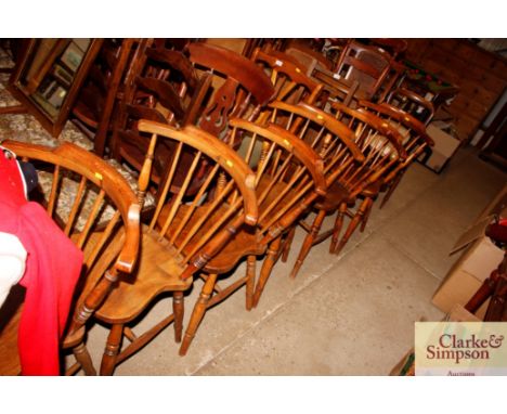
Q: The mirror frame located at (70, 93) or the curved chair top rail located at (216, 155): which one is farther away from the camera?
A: It would be the mirror frame.
